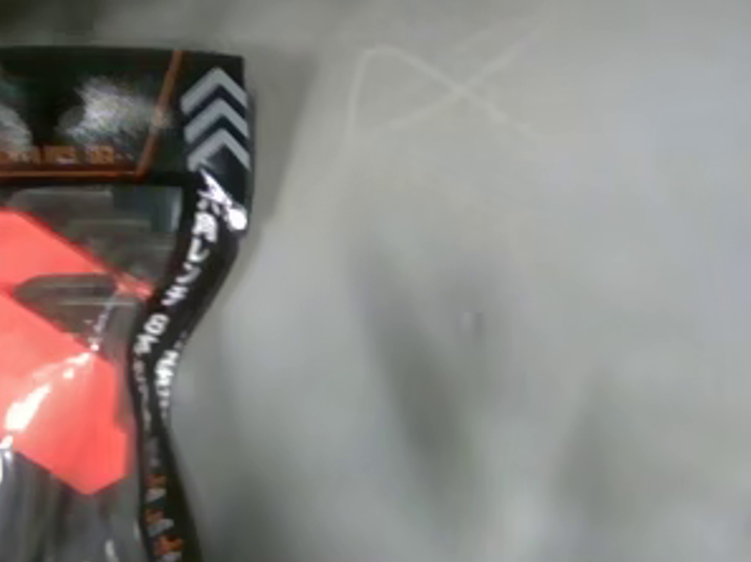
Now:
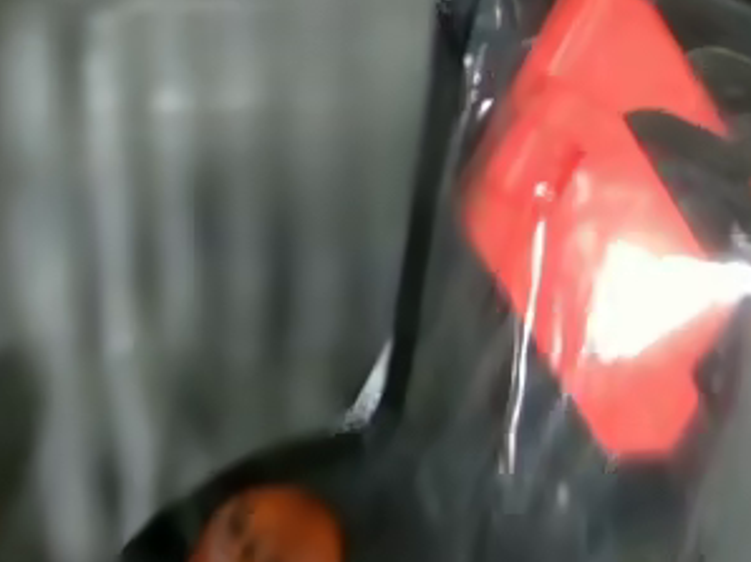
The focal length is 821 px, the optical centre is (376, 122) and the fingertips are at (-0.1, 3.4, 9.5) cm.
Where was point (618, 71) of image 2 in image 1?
[11, 262]
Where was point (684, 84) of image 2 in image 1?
[62, 250]
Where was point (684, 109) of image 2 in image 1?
[64, 266]
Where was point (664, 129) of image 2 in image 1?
[47, 285]
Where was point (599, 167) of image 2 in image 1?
[0, 327]
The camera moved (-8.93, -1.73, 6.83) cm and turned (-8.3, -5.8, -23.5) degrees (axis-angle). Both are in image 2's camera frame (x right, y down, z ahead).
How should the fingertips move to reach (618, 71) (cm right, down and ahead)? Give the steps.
In image 1: (11, 262)
Lens distortion: small
Corrected for the turn = (11, 262) rotated by (8.3, 5.8, 23.5) degrees = (104, 8)
Parallax in x = 104 - 618 = -514 px
Pixels from centre = 104 - 376 = -272 px
Depth = (focal length × move right - pixels from centre × move ahead) / parallax = (821 × (-8.93) - (-272) × 6.83) / (-514) = (-7331.53 - (-1857.76)) / (-514) = -5473.77 / (-514) = 10.6 cm
Right of the camera = (x - centre x) × depth / focal length = (618 - 376) × 10.6 / 821 = 3.1 cm
Down from the camera = (y - centre y) × depth / focal length = (71 - 122) × 10.6 / 821 = -0.7 cm
Offset = (right, down, depth) - fingertips = (3.1, -0.7, 10.6) - (-0.1, 3.4, 9.5) = (3.2, -4.1, 1.1) cm
Between the fingers? no
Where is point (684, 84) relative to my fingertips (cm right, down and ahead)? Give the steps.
In image 1: (62, 250)
Lens distortion: small
Corrected for the turn = (62, 250) rotated by (8.3, 5.8, 23.5) degrees = (152, 17)
Parallax in x = 152 - 684 = -532 px
Pixels from centre = 152 - 376 = -224 px
Depth = (focal length × move right - pixels from centre × move ahead) / parallax = (821 × (-8.93) - (-224) × 6.83) / (-532) = (-7331.53 - (-1529.92)) / (-532) = -5801.61 / (-532) = 10.9 cm
Right of the camera = (x - centre x) × depth / focal length = (684 - 376) × 10.9 / 821 = 4.1 cm
Down from the camera = (y - centre y) × depth / focal length = (84 - 122) × 10.9 / 821 = -0.5 cm
Offset = (right, down, depth) - fingertips = (4.1, -0.5, 10.9) - (-0.1, 3.4, 9.5) = (4.2, -3.9, 1.4) cm
Between the fingers? no
